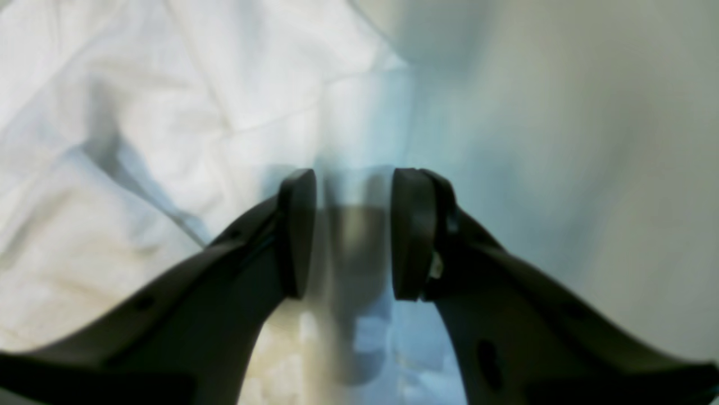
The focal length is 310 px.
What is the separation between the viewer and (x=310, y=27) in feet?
0.422

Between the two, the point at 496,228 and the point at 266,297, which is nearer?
the point at 266,297

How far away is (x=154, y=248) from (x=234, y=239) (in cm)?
7.5

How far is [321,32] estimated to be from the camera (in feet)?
0.426

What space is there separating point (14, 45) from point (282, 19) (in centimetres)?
10.3

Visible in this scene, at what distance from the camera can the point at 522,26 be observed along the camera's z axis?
5.75 inches

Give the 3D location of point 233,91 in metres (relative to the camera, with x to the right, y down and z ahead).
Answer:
(-0.055, -0.047, 0.127)

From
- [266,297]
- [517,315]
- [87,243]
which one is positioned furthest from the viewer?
[87,243]

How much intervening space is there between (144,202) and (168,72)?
0.054 metres

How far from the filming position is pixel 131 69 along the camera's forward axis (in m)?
0.119

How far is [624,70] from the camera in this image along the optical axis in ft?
0.520

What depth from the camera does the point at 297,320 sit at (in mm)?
144

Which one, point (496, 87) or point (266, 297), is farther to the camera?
point (496, 87)

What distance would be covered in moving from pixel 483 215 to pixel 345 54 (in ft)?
0.341

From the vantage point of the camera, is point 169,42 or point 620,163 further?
point 620,163

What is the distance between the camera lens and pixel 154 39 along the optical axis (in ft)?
0.388

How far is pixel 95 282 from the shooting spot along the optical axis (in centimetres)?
12.9

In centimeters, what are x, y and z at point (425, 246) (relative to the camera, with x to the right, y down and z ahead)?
(1.7, 1.1, 8.5)

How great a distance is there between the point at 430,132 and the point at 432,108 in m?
0.011

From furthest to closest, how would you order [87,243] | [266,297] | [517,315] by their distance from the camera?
[87,243] > [266,297] > [517,315]

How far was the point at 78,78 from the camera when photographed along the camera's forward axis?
116mm

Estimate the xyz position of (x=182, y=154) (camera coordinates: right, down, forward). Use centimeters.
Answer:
(-7.8, -2.1, 12.9)

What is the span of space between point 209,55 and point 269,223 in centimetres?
8.2
